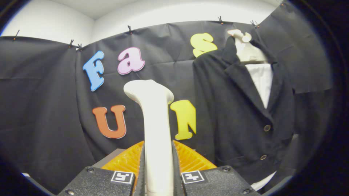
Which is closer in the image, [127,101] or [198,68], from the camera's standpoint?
[198,68]

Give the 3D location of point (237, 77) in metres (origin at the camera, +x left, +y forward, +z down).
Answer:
(-0.170, 0.272, -0.062)

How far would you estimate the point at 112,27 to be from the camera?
76.8 cm

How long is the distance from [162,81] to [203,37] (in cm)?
49.3

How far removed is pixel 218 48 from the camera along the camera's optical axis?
756 mm

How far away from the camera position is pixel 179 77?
0.72 meters

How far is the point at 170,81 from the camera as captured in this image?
724 millimetres

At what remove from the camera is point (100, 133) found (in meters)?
0.73

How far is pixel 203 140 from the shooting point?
0.31 metres

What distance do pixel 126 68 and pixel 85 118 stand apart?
1.843 ft

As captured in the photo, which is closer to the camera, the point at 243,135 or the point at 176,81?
the point at 243,135

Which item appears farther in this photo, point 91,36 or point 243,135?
point 91,36

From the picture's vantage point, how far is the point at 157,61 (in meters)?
0.72

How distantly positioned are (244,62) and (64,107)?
1068 millimetres

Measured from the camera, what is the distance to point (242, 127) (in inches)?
10.02

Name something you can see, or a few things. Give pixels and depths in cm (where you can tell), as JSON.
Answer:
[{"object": "steamer handle", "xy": [157, 137]}, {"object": "dark jacket", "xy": [237, 115], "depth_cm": 26.3}]

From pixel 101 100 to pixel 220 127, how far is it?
0.80m

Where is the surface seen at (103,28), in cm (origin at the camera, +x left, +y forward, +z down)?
(66.7, 77.9, -78.7)
